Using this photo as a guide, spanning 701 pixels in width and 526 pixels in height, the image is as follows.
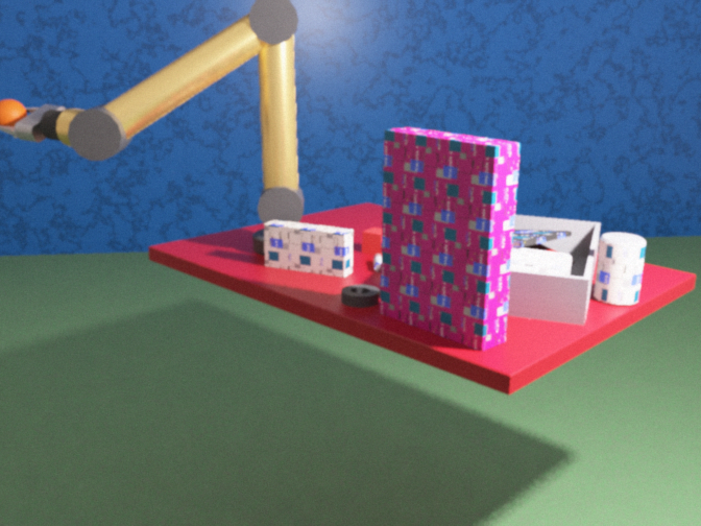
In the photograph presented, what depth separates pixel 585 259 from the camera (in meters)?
1.519

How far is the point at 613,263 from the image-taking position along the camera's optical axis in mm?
1242

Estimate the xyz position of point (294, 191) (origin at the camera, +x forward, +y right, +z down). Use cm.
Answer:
(148.4, -10.7, -13.7)

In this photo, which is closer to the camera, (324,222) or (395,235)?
(395,235)

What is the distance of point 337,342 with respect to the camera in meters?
2.893

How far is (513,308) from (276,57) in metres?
0.636

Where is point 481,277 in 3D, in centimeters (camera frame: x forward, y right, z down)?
(104.8, 18.0, 1.9)

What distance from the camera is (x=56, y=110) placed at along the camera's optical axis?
1413 millimetres

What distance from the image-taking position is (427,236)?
110.9 cm

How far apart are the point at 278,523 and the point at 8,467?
76.4 cm

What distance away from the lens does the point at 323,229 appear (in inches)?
55.01

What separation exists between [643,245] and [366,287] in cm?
46.0

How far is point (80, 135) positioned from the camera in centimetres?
133.1

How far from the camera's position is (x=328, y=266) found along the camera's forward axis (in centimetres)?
139.8

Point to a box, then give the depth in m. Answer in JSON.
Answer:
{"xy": [309, 247], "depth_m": 1.403}

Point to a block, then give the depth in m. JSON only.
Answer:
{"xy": [371, 241], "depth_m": 1.532}

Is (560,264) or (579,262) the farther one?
(579,262)

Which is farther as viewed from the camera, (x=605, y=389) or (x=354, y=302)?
(x=605, y=389)

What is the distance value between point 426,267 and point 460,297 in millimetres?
73
